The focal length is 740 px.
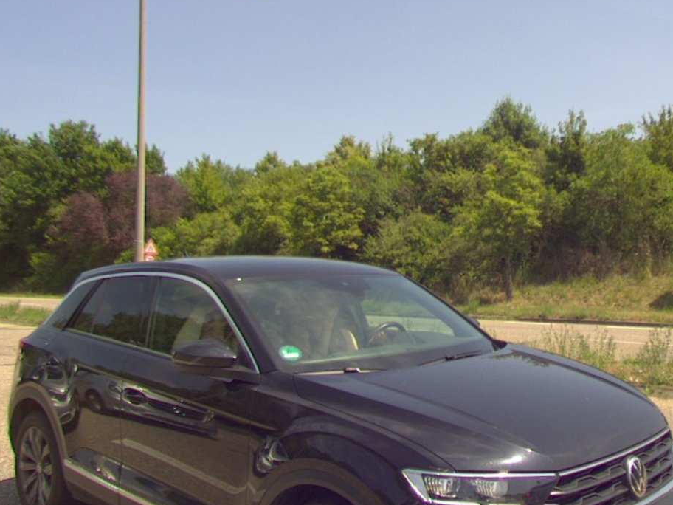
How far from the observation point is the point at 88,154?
5292 cm

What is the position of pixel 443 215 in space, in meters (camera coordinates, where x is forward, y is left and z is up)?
(36.01, -5.32, 1.79)

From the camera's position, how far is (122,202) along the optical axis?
50490 mm

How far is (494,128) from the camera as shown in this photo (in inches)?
1594

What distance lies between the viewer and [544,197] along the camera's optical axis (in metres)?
30.3

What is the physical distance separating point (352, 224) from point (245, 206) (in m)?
13.1

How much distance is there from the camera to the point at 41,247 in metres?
64.1

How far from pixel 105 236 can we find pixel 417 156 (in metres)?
22.1

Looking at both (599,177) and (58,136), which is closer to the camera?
(599,177)

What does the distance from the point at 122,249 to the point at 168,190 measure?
4922 mm

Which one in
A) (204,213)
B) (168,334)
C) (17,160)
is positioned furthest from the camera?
(17,160)

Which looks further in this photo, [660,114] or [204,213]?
[204,213]

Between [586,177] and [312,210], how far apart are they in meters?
12.5

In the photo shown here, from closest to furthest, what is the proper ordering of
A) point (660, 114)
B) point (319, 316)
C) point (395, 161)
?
point (319, 316) < point (660, 114) < point (395, 161)

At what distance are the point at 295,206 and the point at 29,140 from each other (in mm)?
30060

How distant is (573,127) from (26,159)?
49709 millimetres

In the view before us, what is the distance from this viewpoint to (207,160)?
5151 cm

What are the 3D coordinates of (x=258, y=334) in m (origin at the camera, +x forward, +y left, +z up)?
(5.31, 0.53, -0.56)

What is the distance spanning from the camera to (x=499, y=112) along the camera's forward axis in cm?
4114

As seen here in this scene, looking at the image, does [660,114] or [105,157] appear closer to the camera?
[660,114]

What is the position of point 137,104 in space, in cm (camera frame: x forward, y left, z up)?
(1853, 470, 346)

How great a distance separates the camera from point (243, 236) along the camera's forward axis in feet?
131

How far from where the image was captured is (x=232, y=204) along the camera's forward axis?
51436mm
